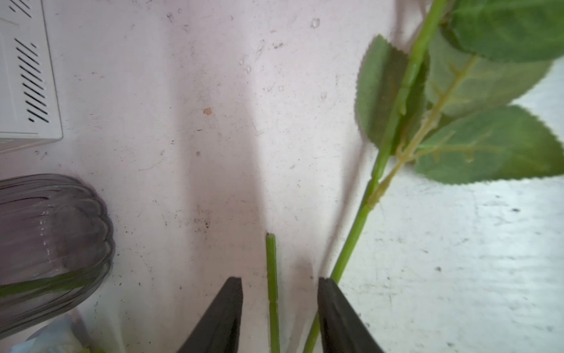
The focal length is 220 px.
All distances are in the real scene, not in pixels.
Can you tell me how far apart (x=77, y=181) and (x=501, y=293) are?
26.7 centimetres

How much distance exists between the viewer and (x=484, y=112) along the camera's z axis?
0.08m

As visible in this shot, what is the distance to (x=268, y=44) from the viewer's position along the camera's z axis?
0.11 meters

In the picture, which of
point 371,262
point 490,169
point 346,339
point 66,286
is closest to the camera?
point 346,339

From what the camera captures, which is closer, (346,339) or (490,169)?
(346,339)

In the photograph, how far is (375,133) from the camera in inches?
3.97

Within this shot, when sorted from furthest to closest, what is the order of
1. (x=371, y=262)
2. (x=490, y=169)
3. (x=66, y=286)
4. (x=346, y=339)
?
(x=66, y=286) → (x=371, y=262) → (x=490, y=169) → (x=346, y=339)

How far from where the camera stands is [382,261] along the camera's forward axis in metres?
0.11

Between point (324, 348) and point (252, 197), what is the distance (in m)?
0.07

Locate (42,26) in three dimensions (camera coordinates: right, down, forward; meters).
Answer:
(-0.199, -0.116, 0.169)

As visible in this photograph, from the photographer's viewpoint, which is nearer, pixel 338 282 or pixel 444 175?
pixel 444 175

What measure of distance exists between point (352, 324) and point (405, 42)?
10.6 cm

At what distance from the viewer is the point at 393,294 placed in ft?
0.35

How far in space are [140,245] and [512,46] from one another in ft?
0.74

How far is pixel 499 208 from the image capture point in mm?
91

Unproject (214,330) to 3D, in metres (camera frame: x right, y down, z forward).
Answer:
(-0.020, 0.044, 0.066)

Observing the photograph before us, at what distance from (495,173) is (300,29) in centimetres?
10.3

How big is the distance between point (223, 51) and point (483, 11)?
4.57 inches

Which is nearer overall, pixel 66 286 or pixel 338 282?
pixel 338 282

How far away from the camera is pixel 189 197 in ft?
0.46

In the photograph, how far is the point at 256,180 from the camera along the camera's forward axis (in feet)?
0.41

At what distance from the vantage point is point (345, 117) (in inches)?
4.13

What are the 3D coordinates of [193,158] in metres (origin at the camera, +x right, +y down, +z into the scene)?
(-0.057, -0.011, 0.137)
